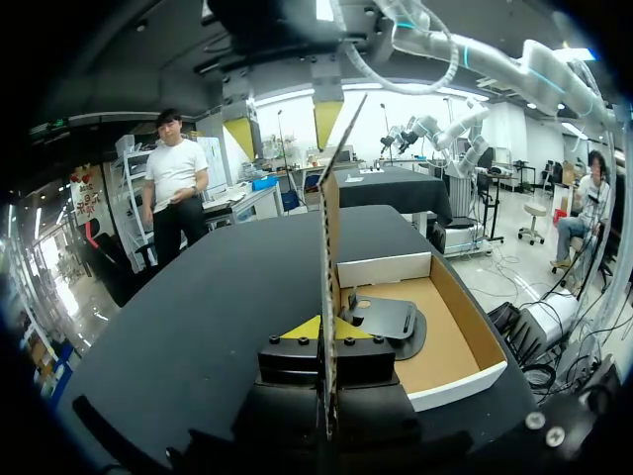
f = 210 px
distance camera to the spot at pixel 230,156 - 399 centimeters
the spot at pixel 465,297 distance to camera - 19 centimeters
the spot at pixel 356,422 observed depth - 5 centimeters
